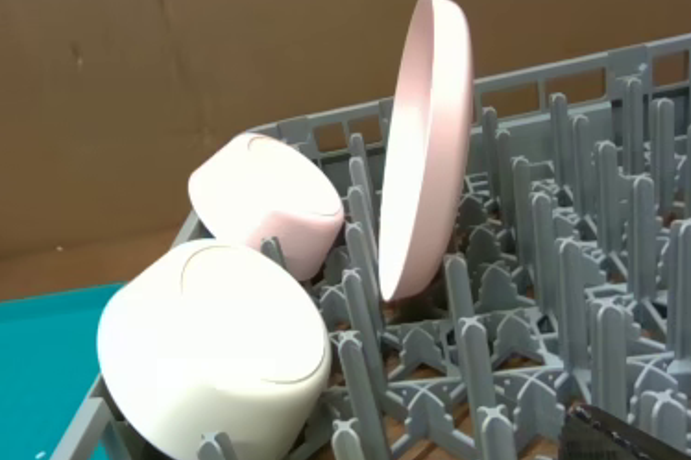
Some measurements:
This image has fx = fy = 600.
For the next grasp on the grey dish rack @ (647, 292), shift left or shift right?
right
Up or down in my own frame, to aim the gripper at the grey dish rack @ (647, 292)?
down
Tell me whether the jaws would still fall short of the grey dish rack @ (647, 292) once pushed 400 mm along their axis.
no
